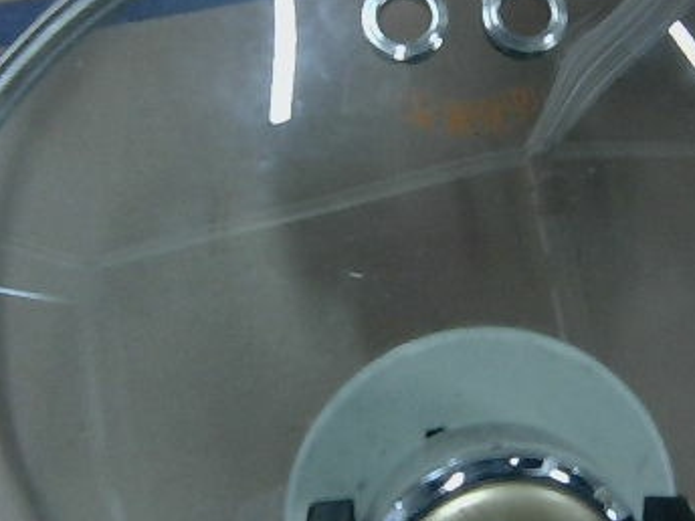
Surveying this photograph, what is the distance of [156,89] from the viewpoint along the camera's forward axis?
0.20m

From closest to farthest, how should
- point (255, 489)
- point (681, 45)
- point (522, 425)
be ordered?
point (522, 425) < point (681, 45) < point (255, 489)

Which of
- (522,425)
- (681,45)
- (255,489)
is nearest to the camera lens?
(522,425)

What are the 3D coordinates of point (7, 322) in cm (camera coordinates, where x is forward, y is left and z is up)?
(21.4, 7.5, -1.3)

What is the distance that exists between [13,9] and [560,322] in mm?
144

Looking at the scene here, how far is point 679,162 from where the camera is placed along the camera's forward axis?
202mm

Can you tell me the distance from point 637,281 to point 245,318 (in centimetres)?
8.9

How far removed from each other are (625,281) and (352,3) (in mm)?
87

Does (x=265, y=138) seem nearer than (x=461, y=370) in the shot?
No

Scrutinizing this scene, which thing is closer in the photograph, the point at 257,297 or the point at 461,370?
the point at 461,370

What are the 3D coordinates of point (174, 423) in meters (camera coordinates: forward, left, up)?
(0.218, 0.039, -0.037)

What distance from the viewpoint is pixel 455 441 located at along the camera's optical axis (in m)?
0.15

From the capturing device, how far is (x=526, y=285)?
0.691ft

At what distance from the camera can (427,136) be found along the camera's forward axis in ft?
0.67

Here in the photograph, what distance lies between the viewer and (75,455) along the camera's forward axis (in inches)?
8.67

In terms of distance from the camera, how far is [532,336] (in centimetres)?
16.2

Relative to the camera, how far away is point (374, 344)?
21.3cm

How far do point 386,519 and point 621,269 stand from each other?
0.318 ft

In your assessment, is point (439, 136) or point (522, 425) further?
point (439, 136)

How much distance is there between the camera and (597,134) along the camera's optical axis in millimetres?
201

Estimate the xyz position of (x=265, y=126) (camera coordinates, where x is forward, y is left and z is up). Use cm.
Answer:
(20.5, 1.8, 2.9)

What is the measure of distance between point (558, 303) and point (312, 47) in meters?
0.08

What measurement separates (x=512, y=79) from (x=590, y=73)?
1.7 centimetres
